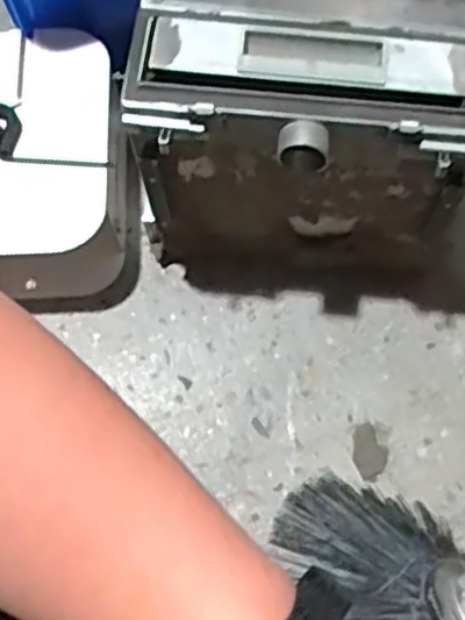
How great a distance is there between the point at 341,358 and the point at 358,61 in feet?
0.987

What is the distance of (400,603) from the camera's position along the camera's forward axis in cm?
39.1

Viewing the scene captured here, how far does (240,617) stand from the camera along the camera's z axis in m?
0.258

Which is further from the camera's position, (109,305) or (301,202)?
(109,305)

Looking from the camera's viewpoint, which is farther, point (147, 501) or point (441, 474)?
point (441, 474)

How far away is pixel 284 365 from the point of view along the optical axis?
0.767 metres

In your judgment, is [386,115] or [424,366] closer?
[386,115]

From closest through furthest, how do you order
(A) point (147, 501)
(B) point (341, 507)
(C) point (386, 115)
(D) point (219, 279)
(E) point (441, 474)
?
(A) point (147, 501)
(B) point (341, 507)
(C) point (386, 115)
(E) point (441, 474)
(D) point (219, 279)

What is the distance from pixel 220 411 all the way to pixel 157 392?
0.209 feet

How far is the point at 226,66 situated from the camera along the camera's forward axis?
0.581 meters

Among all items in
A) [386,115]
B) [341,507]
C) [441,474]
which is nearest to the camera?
[341,507]

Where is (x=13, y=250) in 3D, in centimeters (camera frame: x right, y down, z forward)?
(-19.2, -5.2, 69.9)

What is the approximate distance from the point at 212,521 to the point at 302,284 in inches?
21.36

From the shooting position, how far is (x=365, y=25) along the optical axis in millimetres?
597

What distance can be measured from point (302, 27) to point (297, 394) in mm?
343

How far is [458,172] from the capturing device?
1.921 feet

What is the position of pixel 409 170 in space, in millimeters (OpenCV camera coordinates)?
(139, -110, 602)

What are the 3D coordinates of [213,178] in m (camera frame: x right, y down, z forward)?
(-0.016, -0.110, 0.656)

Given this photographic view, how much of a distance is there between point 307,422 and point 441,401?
132 millimetres

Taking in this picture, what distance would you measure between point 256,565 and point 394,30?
1.486 ft

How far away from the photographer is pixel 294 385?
761 millimetres

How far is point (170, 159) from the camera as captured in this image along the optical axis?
0.632 metres

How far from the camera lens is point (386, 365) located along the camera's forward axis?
762 mm
